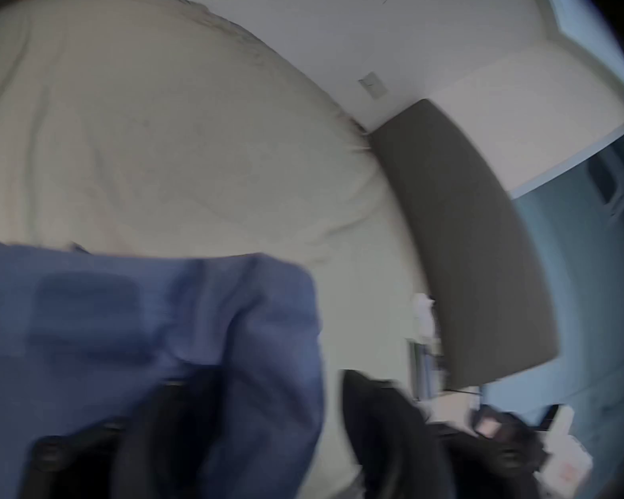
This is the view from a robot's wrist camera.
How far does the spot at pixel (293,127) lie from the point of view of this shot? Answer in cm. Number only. 45.8
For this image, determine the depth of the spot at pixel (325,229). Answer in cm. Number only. 35.9
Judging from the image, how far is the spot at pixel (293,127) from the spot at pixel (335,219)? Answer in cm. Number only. 23.7
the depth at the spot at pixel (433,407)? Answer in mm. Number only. 485
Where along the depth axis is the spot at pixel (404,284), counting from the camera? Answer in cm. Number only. 59.0
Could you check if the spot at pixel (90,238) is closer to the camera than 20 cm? yes
